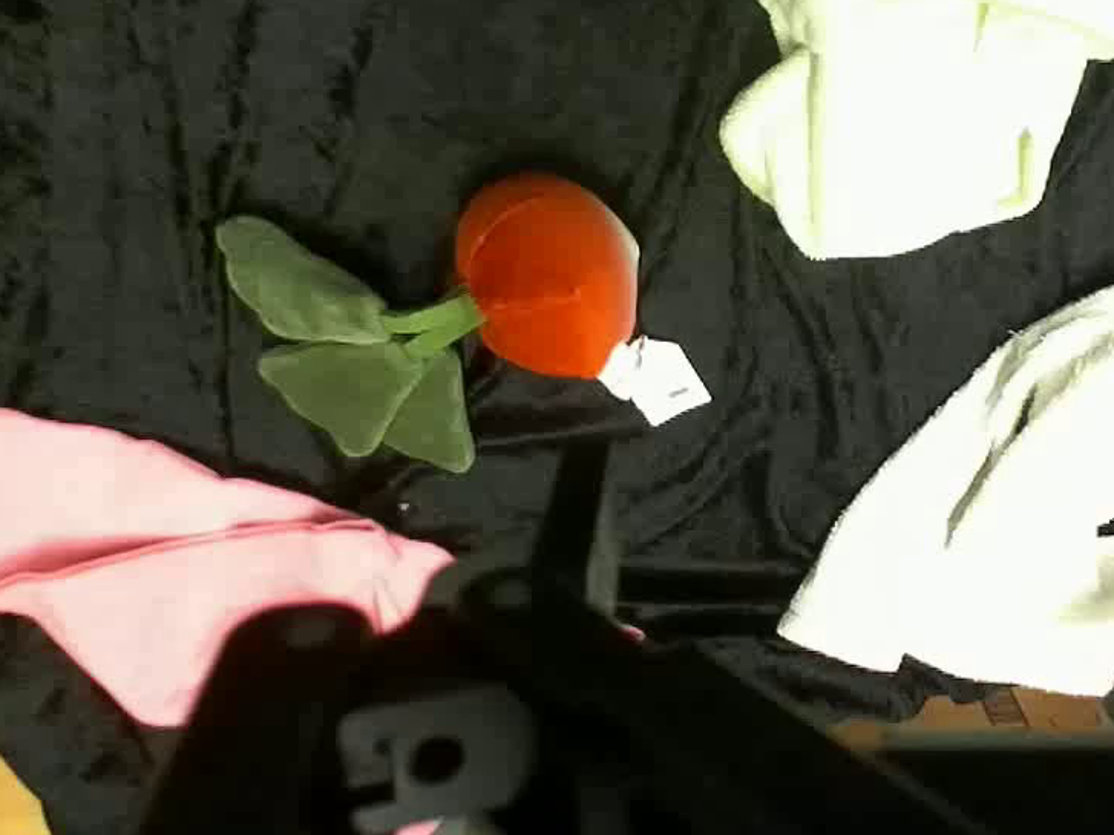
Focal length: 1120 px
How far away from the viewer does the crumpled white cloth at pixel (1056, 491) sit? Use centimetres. Its depth is about 58.3 cm.
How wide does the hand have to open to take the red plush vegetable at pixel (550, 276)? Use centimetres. Somewhere near 7.3 cm.
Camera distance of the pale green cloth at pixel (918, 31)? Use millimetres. Its depth is about 425 mm.
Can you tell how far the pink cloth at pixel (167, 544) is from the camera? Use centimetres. About 54.3 cm.
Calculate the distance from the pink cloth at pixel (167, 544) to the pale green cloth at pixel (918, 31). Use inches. approx 16.5 in
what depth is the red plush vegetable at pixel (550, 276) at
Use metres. That's 0.434 m.
